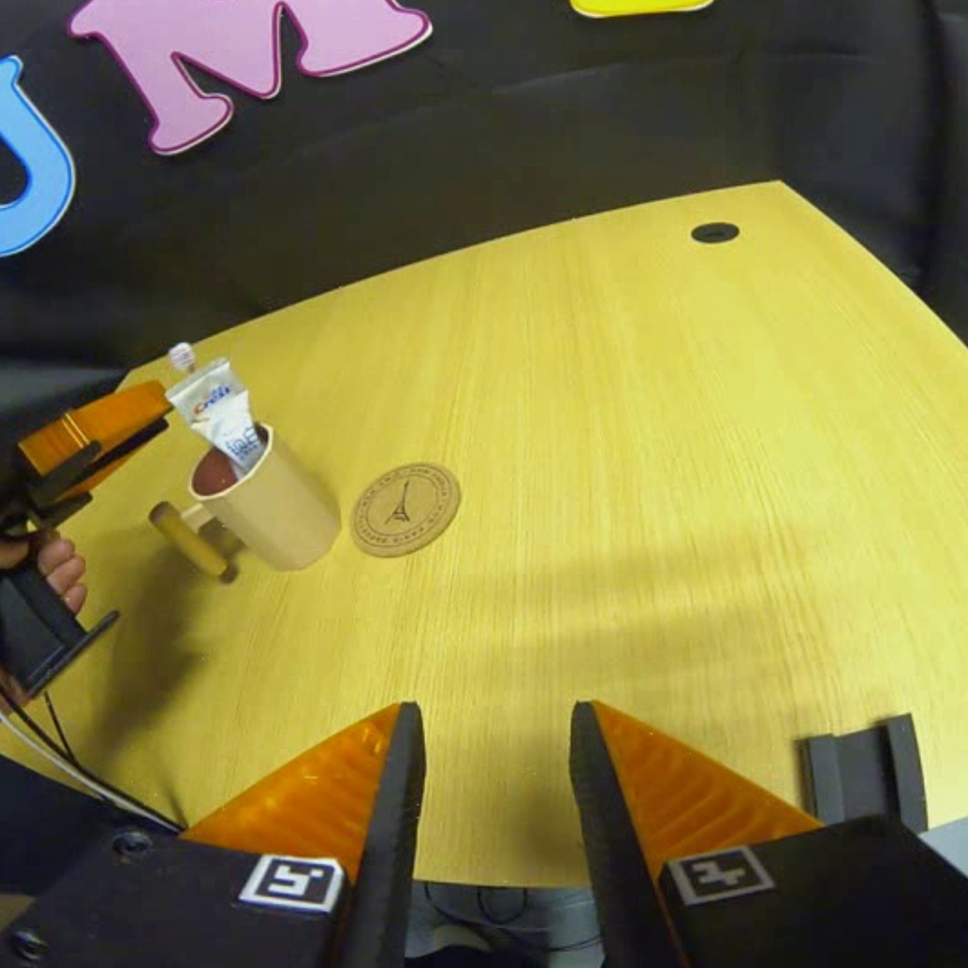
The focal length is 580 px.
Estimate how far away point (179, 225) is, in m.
0.656
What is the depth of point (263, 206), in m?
0.648
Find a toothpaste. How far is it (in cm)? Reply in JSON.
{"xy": [208, 394], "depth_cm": 35.0}
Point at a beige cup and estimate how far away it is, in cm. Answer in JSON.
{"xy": [272, 509], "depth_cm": 38.8}
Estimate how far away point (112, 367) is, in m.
0.831
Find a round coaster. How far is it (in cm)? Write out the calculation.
Position in the image: (401, 513)
Edge pixels: (353, 535), (458, 483)
Size in pixels = sqrt((458 - 353)^2 + (535 - 483)^2) = 117 px
Real size: about 8.8 cm
Depth = focal length * real size / size in pixels = 580 * 8.8 / 117 = 43.6 cm
